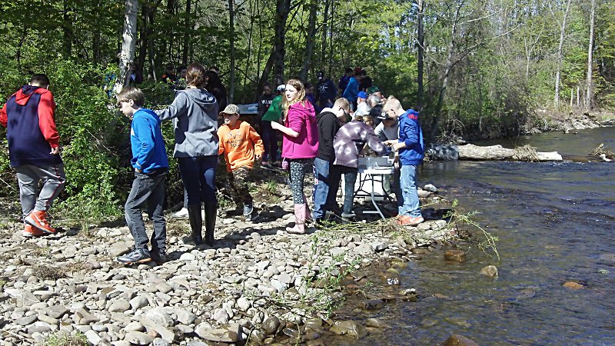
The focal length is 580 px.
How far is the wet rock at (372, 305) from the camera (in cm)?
587.9
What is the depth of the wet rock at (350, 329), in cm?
527.0
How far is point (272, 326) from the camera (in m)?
5.166
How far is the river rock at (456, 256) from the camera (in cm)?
751.2
